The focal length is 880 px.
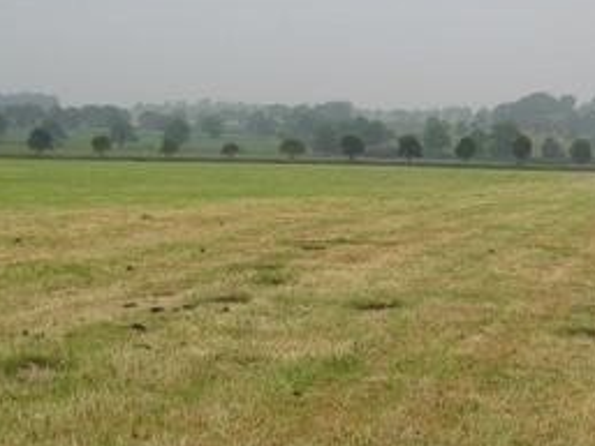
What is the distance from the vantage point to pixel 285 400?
7.40 metres

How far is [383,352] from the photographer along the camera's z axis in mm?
9154

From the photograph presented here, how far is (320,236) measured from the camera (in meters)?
21.1

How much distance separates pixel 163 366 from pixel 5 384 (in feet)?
4.64

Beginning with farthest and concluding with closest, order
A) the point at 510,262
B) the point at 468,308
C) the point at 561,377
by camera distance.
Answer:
the point at 510,262, the point at 468,308, the point at 561,377

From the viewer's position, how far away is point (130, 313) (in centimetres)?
1118

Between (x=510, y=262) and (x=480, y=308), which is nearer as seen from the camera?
(x=480, y=308)

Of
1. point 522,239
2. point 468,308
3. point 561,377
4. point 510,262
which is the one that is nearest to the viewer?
point 561,377

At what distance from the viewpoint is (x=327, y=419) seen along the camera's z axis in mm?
6899

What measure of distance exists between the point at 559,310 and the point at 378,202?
25194 millimetres

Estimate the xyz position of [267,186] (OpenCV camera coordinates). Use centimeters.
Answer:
(-189, -234, 5804)

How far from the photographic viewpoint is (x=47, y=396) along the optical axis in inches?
296

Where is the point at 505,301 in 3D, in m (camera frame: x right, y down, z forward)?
(2.99, 1.13, 12.43)

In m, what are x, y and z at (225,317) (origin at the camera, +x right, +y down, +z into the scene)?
(-0.87, 1.18, 10.88)

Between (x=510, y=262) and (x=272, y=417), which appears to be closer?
(x=272, y=417)

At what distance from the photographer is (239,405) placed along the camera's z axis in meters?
7.21

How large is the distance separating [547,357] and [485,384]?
1.45 metres

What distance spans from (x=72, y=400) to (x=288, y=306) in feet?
15.6

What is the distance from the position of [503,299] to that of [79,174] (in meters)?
61.3

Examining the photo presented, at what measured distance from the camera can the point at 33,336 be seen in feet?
31.9

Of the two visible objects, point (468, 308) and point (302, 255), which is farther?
point (302, 255)

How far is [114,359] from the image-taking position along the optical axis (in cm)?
874

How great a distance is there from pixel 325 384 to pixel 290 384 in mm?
314
